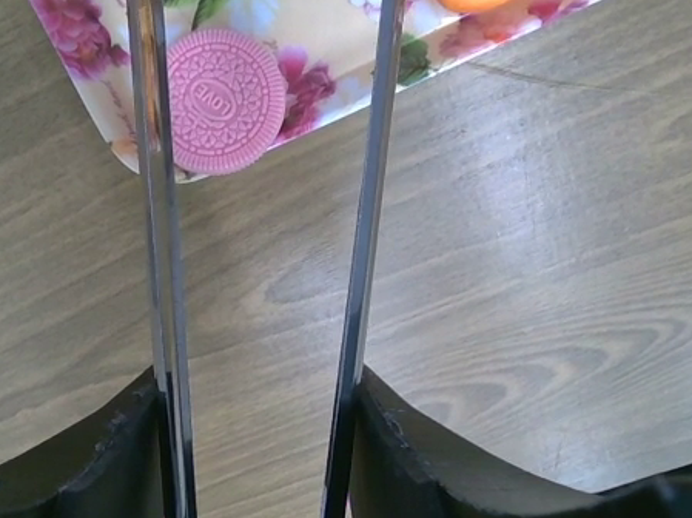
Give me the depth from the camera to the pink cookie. 18.6 cm
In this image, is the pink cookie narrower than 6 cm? yes
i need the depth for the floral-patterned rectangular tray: 19.0 cm
